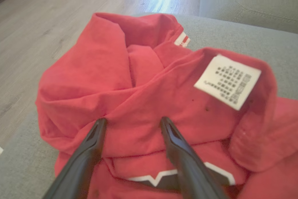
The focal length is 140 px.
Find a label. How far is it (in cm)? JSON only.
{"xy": [227, 81], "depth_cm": 7.4}
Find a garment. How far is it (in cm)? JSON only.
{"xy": [135, 95], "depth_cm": 9.1}
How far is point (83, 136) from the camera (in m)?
0.099
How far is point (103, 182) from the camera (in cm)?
9.5
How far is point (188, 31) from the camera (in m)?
0.205
